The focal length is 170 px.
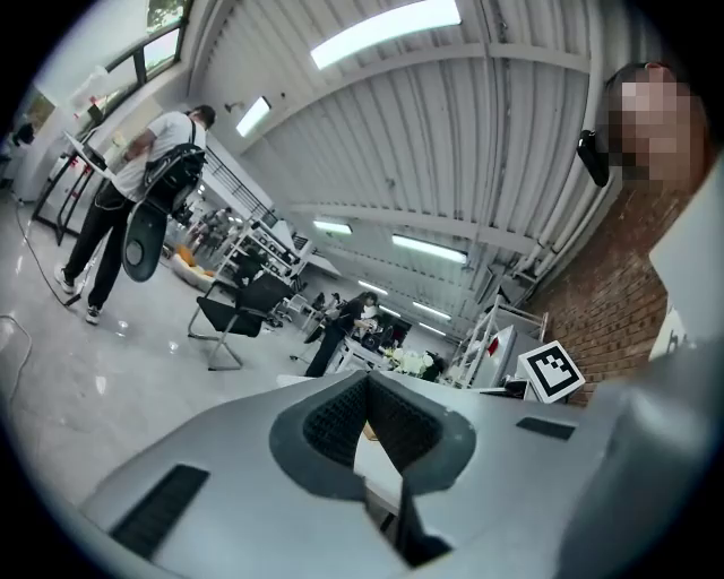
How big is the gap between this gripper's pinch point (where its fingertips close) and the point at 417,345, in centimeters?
575.9

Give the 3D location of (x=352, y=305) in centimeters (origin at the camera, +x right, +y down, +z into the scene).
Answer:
(-16.7, 25.8, 224.0)

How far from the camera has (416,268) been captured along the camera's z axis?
162.41 inches

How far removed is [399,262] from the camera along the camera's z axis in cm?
438.1

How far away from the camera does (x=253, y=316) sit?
149.2cm

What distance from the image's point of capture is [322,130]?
6.064 ft

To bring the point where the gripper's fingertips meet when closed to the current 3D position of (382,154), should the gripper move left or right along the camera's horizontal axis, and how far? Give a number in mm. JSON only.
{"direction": "right", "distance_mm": 218}

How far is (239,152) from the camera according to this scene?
2.691 meters

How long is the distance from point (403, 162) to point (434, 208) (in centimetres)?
78.9

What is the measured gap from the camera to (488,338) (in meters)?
1.503

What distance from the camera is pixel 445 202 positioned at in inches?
80.83

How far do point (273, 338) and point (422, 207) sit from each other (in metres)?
3.336

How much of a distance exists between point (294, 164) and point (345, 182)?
1207 mm

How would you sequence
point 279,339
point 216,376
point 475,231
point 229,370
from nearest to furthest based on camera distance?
point 216,376, point 229,370, point 475,231, point 279,339

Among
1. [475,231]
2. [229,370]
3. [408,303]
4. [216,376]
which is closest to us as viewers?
[216,376]

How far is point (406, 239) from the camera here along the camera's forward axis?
2.608 meters

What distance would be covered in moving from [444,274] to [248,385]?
391.6 centimetres

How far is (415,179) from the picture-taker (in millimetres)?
1966

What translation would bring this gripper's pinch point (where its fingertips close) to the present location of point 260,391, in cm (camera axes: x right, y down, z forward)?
(-97.9, 93.1, 119.2)

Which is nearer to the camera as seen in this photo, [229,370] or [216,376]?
[216,376]

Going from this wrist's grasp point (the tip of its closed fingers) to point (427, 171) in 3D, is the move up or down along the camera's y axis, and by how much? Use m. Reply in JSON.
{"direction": "up", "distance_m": 1.444}

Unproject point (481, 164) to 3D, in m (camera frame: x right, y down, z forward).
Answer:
(1.186, -1.248, 1.326)

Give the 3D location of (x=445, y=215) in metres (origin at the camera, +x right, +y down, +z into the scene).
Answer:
(1.156, -1.028, 2.240)

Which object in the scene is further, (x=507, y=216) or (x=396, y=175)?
(x=396, y=175)

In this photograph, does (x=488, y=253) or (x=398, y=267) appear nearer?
(x=488, y=253)

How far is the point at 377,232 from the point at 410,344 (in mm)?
3817

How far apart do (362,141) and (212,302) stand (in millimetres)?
2505
